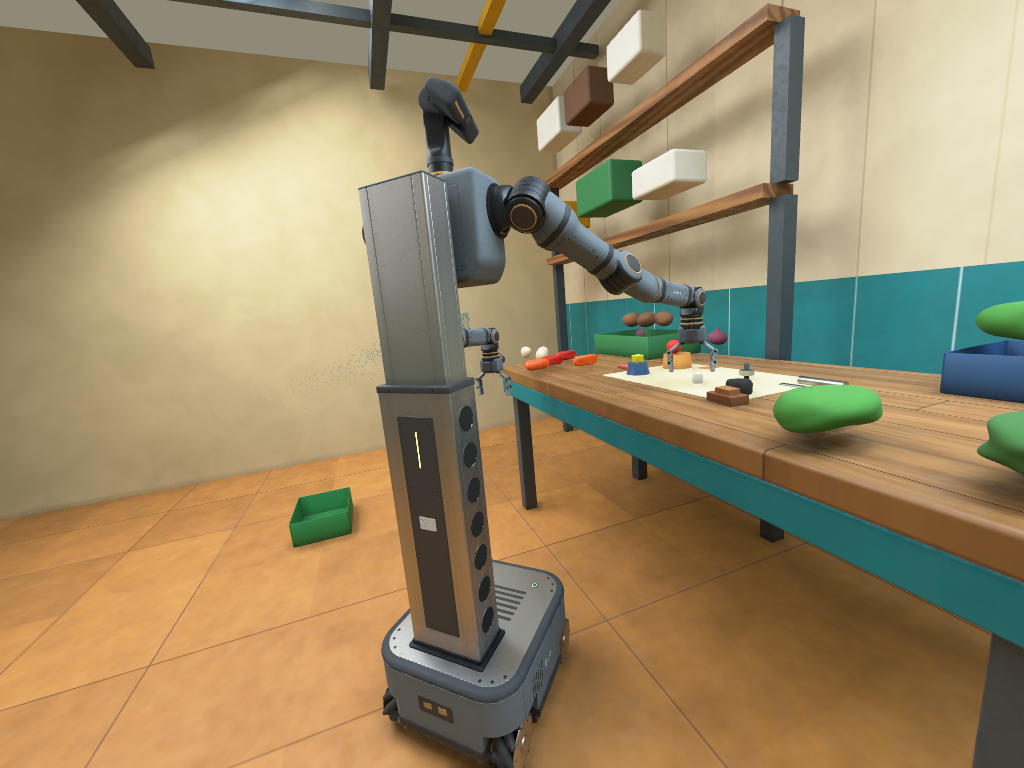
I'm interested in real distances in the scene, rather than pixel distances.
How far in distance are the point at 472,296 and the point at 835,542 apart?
3230mm

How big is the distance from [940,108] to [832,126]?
13.35 inches

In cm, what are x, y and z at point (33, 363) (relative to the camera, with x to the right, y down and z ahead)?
(-314.9, -13.5, 263.1)

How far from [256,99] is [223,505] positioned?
282.3cm

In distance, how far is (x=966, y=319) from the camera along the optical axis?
1.320 m

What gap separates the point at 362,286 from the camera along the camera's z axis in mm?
3247

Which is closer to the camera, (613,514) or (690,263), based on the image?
(613,514)

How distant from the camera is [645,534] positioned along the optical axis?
6.167 ft

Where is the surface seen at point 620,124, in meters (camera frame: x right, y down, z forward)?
(0.591, -1.414, 2.178)

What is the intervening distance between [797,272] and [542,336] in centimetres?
228.2

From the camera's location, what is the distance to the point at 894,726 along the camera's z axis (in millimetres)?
987

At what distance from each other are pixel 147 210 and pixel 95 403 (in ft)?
4.519

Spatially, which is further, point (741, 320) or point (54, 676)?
point (741, 320)

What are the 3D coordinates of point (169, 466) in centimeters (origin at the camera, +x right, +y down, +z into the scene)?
(-254.3, 61.3, 296.9)

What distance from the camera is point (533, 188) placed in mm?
886

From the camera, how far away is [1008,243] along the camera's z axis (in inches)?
47.72

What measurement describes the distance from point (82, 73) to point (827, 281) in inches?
173.07

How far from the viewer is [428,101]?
928 mm

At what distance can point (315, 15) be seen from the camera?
7.349 feet

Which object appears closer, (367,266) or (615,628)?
(615,628)

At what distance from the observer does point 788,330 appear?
158.5cm

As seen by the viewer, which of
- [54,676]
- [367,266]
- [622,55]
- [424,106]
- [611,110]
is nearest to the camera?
[424,106]

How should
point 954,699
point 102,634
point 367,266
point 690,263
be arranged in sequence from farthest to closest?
point 367,266
point 690,263
point 102,634
point 954,699
